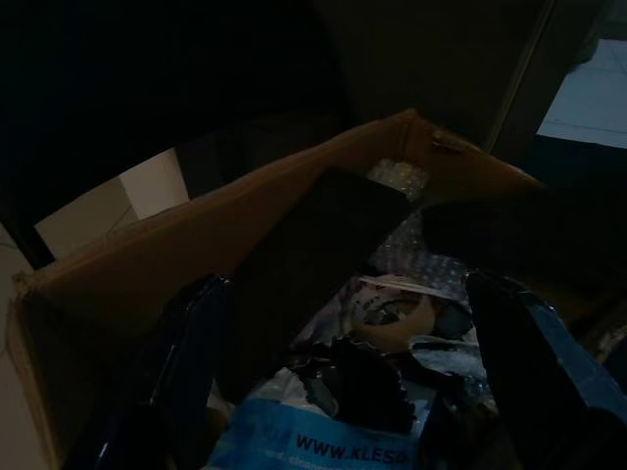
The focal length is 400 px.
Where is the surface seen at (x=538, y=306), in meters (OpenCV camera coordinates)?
(0.045, 0.015, 0.083)

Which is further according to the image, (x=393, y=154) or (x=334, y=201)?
(x=393, y=154)

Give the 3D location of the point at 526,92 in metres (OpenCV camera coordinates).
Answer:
(0.290, -0.201, 0.560)

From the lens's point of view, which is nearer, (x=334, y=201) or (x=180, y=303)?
(x=180, y=303)

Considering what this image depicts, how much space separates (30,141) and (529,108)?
616 mm

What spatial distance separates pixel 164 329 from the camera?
0.267 ft

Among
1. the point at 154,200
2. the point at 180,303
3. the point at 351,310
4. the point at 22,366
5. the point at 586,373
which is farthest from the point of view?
the point at 154,200

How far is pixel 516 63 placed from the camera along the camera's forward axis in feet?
1.771

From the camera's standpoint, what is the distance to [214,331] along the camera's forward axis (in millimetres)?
98

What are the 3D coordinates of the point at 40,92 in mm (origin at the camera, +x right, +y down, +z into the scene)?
(-265, -138, 382)

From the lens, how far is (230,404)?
0.355 metres

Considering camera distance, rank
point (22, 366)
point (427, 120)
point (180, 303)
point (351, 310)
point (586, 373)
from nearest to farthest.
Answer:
point (586, 373) < point (180, 303) < point (22, 366) < point (351, 310) < point (427, 120)

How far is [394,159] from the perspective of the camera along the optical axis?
54.6 centimetres

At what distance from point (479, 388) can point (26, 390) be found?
313mm

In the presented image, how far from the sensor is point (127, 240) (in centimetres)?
35.5

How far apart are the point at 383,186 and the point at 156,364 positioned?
328 mm

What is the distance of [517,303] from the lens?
8.6 cm

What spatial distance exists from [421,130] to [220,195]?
0.270 metres

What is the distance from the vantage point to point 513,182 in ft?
1.443

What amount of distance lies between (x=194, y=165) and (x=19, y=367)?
574mm

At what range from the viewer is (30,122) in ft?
1.257

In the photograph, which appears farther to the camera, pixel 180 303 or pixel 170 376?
pixel 180 303
